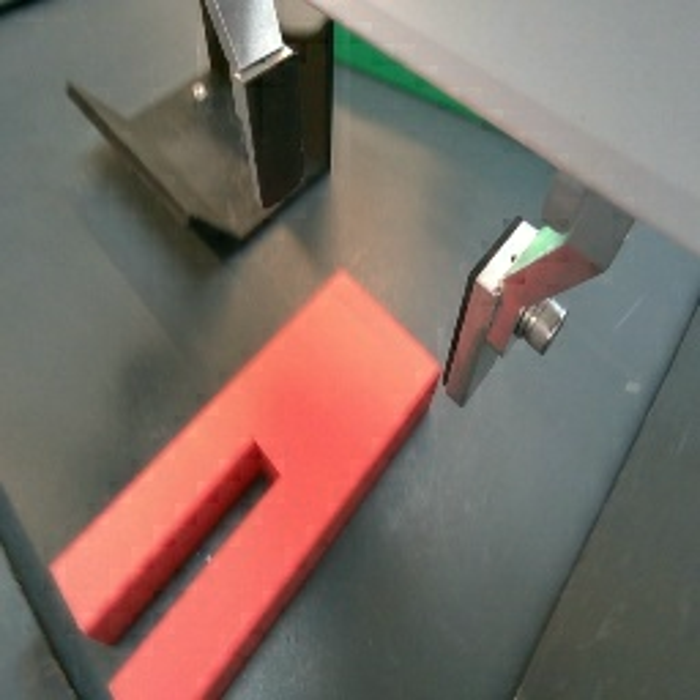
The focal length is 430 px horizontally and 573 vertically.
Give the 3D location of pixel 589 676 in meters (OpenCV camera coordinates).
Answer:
(0.084, 0.083, 0.143)

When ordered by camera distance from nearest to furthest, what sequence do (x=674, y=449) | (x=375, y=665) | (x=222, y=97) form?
(x=375, y=665), (x=674, y=449), (x=222, y=97)

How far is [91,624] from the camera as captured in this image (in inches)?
5.63

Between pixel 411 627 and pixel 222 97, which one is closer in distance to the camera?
pixel 411 627

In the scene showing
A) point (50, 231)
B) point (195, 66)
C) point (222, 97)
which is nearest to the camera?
point (50, 231)

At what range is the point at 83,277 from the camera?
237 mm

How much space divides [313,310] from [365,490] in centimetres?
6.7

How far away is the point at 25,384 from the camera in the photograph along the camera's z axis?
20.7 cm

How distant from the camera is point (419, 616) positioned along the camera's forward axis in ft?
0.558

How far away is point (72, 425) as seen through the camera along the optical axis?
199mm

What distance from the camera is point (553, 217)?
0.099 metres

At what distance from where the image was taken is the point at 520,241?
0.112m

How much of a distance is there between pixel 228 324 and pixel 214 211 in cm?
5.7

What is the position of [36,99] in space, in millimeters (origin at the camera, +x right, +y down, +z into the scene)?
(-219, -135, 304)

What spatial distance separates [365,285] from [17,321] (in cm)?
18.5

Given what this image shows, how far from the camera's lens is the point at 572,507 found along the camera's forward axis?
19.2 centimetres

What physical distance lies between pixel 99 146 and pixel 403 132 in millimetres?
209

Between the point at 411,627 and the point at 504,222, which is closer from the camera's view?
the point at 411,627

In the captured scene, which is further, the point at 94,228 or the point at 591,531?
the point at 94,228

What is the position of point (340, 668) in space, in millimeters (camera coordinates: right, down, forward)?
(-1, 91, 161)

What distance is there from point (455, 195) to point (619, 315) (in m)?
0.110

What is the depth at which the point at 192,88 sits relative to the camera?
0.297 metres

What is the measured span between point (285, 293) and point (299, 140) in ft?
0.256
